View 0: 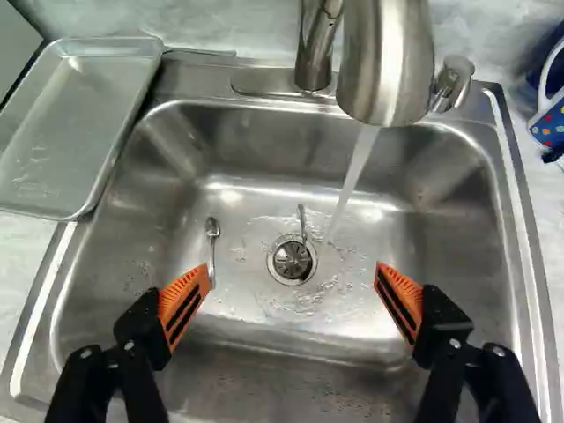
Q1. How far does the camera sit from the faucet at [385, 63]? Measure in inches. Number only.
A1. 4.0

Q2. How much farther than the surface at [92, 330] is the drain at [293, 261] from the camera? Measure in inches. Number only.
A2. 7.9

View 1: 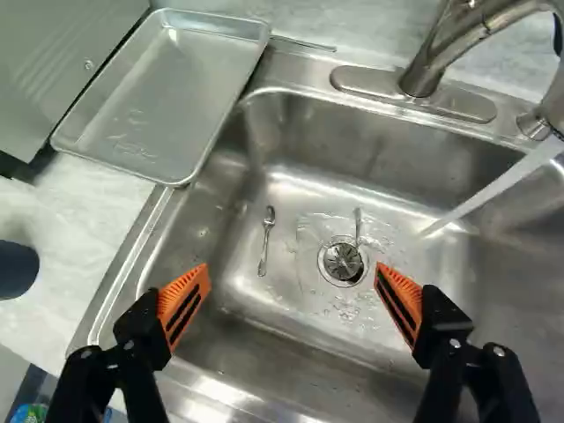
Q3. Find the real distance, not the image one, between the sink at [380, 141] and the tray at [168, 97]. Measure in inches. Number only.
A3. 13.9

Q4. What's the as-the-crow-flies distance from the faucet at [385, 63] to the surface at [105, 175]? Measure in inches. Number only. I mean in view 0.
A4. 13.1

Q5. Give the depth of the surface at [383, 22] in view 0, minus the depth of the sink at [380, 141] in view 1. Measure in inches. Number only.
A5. -10.4

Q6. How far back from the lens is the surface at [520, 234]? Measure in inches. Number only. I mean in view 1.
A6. 13.5

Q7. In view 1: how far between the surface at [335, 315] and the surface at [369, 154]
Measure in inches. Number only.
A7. 12.9

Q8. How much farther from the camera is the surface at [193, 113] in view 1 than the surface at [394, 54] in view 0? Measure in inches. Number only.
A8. 8.6

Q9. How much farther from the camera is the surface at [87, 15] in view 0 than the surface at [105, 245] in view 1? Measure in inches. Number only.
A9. 2.2

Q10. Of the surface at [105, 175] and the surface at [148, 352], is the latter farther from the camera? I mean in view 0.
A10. no

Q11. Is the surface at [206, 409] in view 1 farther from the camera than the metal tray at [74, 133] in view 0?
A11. no

